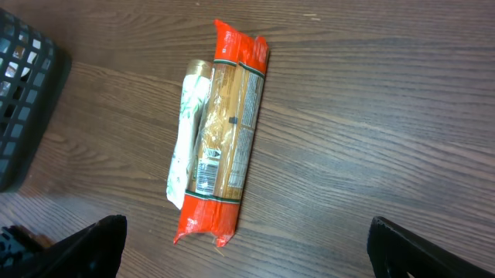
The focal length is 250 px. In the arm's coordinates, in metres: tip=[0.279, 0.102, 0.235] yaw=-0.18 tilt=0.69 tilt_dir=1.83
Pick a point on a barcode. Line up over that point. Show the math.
Barcode: pixel (206, 165)
Going straight down, the gripper lands at: (308, 199)
Offset right in the picture ≈ -0.120 m
Offset up in the picture ≈ 0.042 m
Picture right, in the arm's axes = (cos(yaw), sin(yaw)) = (cos(-0.18), sin(-0.18)) = (0.984, -0.179)
Picture up, in the arm's axes = (-sin(yaw), cos(yaw)) = (0.179, 0.984)
Move = offset right × picture right + offset up × picture up = -0.120 × (0.984, -0.179) + 0.042 × (0.179, 0.984) = (-0.111, 0.063) m
Goal = tip + move = (0.279, 0.102) + (-0.111, 0.063) = (0.168, 0.165) m
Distance to move = √((-0.111)² + 0.063²) = 0.128 m
Lined up already (within 0.02 m)? 0.128 ≥ 0.02, so no
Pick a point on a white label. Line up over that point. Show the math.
White label: pixel (243, 149)
Going straight down, the gripper lands at: (308, 199)
Offset right in the picture ≈ -0.082 m
Offset up in the picture ≈ 0.066 m
Picture right, in the arm's axes = (cos(yaw), sin(yaw)) = (cos(-0.18), sin(-0.18)) = (0.984, -0.179)
Picture up, in the arm's axes = (-sin(yaw), cos(yaw)) = (0.179, 0.984)
Move = offset right × picture right + offset up × picture up = -0.082 × (0.984, -0.179) + 0.066 × (0.179, 0.984) = (-0.069, 0.080) m
Goal = tip + move = (0.279, 0.102) + (-0.069, 0.080) = (0.210, 0.182) m
Distance to move = √((-0.069)² + 0.080²) = 0.106 m
Lined up already (within 0.02 m)? 0.106 ≥ 0.02, so no
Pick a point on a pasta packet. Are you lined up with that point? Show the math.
Pasta packet: pixel (226, 134)
Going straight down, the gripper lands at: (308, 199)
Offset right in the picture ≈ -0.099 m
Offset up in the picture ≈ 0.084 m
Picture right, in the arm's axes = (cos(yaw), sin(yaw)) = (cos(-0.18), sin(-0.18)) = (0.984, -0.179)
Picture up, in the arm's axes = (-sin(yaw), cos(yaw)) = (0.179, 0.984)
Move = offset right × picture right + offset up × picture up = -0.099 × (0.984, -0.179) + 0.084 × (0.179, 0.984) = (-0.082, 0.100) m
Goal = tip + move = (0.279, 0.102) + (-0.082, 0.100) = (0.197, 0.202) m
Distance to move = √((-0.082)² + 0.100²) = 0.129 m
Lined up (within 0.02 m)? 0.129 ≥ 0.02, so no
